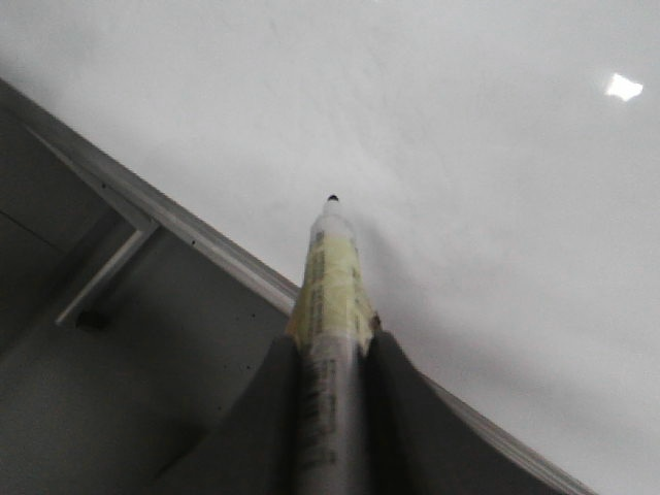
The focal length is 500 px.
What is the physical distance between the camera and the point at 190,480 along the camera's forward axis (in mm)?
64

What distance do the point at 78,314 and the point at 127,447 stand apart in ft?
1.115

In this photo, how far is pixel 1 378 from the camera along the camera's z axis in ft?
3.967

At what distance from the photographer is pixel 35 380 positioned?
119.9 centimetres

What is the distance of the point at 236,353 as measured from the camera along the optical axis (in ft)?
3.833

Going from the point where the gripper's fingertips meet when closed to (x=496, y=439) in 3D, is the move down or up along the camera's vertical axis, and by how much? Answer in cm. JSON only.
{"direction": "down", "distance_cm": 6.2}

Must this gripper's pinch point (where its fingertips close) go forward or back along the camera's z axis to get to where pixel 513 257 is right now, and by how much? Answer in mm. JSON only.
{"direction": "forward", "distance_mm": 88}

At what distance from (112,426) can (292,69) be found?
3.728 feet

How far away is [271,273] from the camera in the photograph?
285 mm

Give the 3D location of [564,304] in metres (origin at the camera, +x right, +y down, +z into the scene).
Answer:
(0.091, 0.027, 0.200)

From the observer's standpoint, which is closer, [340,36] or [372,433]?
[372,433]

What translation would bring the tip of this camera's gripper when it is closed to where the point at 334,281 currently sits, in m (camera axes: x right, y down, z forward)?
(-0.001, -0.020, 0.013)

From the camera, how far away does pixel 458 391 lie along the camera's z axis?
0.793ft

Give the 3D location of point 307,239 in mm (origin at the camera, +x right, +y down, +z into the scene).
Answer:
(-14, 2, 263)

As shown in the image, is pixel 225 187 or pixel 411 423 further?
pixel 225 187

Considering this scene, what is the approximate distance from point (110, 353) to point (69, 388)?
116 millimetres

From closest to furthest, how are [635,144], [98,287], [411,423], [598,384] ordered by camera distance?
[411,423], [635,144], [598,384], [98,287]

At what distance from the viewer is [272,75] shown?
242mm

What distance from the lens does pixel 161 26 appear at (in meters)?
0.272

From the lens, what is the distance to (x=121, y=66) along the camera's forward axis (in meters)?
0.300

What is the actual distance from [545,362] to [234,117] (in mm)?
188

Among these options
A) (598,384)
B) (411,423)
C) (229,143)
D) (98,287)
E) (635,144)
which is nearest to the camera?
(411,423)

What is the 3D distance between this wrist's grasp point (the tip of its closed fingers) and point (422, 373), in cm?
14.4

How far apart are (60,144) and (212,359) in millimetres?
897

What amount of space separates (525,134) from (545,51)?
0.029 metres

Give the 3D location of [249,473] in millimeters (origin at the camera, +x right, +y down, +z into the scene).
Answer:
(-11, 30, 65)
